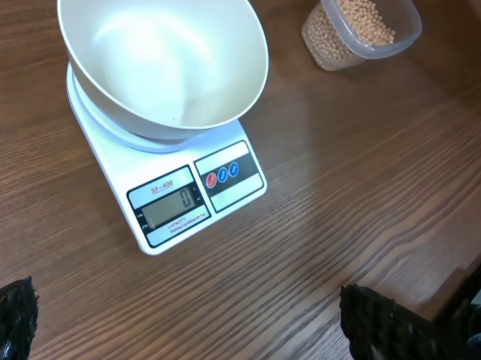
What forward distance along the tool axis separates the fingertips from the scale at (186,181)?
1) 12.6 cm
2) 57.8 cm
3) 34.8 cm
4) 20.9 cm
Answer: 4
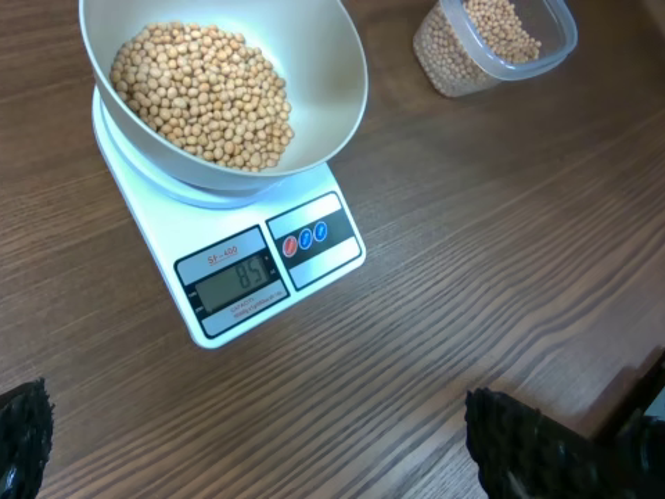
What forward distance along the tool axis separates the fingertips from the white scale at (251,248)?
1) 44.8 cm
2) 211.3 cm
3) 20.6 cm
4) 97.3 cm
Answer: 3
